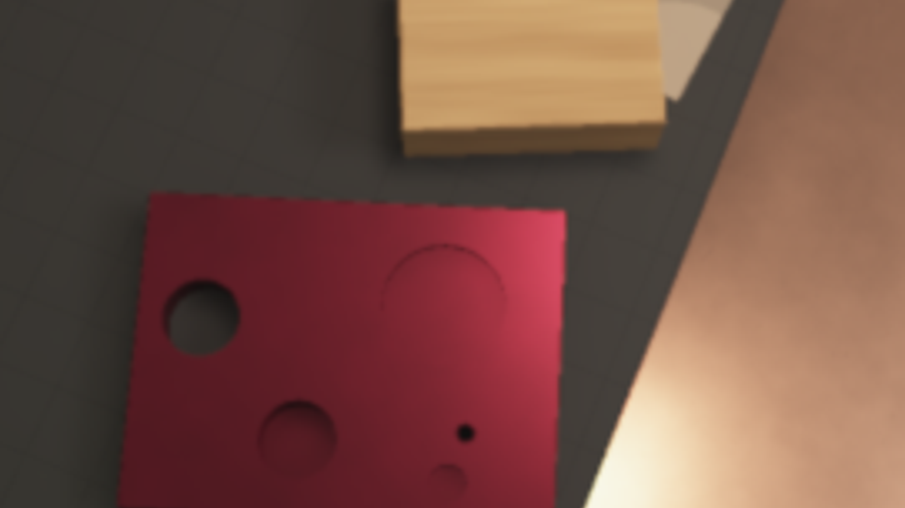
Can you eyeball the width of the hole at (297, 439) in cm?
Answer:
2.9cm
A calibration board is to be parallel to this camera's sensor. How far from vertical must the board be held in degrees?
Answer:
75 degrees
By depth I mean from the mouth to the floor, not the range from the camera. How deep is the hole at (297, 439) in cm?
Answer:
1.4cm
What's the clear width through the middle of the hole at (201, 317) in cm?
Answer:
3.0cm
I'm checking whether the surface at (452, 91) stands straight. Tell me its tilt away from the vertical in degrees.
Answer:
90 degrees
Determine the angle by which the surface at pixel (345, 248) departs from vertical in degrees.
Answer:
90 degrees
